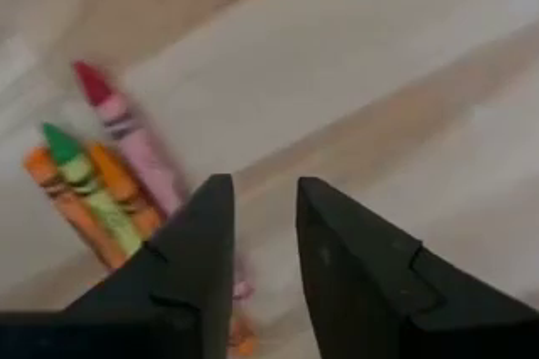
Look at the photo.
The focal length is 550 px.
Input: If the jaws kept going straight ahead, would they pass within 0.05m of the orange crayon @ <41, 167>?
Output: No.
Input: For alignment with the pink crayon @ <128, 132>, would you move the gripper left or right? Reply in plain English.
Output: Left, that's it.
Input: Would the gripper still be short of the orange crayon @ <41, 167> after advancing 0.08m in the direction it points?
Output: No.
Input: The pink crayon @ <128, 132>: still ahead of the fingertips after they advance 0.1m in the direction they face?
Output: No.
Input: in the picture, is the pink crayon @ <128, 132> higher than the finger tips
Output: Yes.
